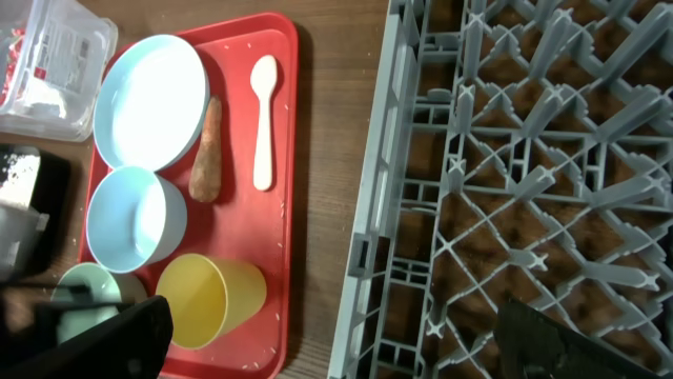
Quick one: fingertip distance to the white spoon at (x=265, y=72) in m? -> 0.349 m
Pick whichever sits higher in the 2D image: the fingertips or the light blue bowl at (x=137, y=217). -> the light blue bowl at (x=137, y=217)
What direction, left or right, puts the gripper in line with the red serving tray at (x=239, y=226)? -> left
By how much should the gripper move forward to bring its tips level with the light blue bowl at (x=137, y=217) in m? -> 0.297 m
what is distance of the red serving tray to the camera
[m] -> 0.375 m
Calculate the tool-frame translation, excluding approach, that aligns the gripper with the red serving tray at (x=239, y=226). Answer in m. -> left 0.105 m / down 0.123 m
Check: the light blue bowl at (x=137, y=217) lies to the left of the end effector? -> yes
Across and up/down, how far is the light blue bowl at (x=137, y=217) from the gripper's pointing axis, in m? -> left 0.247 m / down 0.137 m
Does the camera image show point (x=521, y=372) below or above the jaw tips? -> below
